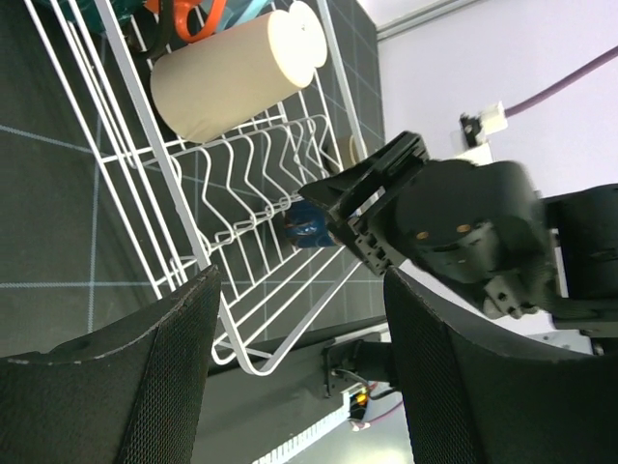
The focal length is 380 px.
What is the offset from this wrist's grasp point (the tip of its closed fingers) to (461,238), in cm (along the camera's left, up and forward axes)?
(-8.2, 1.6, 4.8)

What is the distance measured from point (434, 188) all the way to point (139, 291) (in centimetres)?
26.1

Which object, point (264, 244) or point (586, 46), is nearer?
point (264, 244)

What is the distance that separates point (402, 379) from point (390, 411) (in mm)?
662

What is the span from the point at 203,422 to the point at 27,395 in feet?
1.20

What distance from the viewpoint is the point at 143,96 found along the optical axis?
23.0cm

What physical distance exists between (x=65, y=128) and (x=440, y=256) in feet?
0.97

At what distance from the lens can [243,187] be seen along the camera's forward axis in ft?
1.52

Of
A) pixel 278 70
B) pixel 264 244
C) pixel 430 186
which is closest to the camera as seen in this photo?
pixel 430 186

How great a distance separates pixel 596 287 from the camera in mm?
205

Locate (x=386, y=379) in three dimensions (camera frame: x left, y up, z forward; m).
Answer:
(-0.117, -0.222, 0.577)

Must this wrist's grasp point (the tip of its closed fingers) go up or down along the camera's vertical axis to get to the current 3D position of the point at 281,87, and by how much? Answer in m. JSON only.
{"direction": "up", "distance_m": 0.135}

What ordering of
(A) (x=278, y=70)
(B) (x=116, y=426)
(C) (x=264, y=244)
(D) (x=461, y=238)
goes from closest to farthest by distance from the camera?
1. (B) (x=116, y=426)
2. (D) (x=461, y=238)
3. (A) (x=278, y=70)
4. (C) (x=264, y=244)

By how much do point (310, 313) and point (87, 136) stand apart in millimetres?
243

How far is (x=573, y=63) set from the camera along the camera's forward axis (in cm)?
75.8

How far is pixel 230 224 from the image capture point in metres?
0.44

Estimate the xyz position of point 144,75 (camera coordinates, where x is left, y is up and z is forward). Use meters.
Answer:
(0.157, 0.150, 0.358)

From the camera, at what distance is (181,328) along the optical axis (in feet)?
0.33

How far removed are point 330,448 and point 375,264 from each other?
352mm

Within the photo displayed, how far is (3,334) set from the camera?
248 mm

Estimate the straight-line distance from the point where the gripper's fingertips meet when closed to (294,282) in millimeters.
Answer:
381

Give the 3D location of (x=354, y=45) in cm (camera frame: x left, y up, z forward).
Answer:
(-9.7, 40.3, 80.8)

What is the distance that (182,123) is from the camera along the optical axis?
34.2cm

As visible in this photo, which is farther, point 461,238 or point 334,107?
point 334,107

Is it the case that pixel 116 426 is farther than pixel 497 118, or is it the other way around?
pixel 497 118

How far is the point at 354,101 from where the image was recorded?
773 millimetres

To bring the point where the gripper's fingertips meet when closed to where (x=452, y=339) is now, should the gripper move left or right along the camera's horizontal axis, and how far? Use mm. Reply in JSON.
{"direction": "right", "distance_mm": 35}
